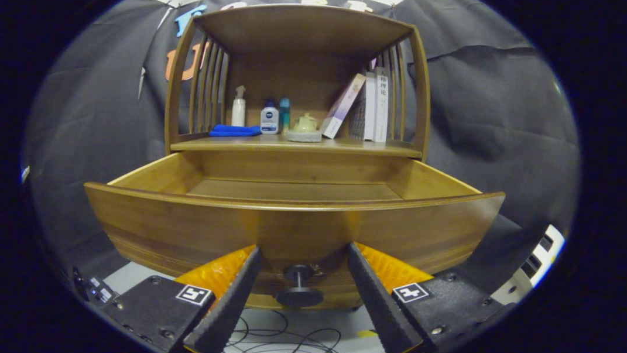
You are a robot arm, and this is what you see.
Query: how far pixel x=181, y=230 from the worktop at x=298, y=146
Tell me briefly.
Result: Best guess: 24.8 centimetres.
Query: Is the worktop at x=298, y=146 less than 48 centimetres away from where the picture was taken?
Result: Yes
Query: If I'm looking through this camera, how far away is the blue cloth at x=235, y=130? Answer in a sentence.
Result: Its depth is about 49.4 centimetres.
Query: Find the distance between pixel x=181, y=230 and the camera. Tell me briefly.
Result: Roughly 12.0 centimetres from the viewpoint.
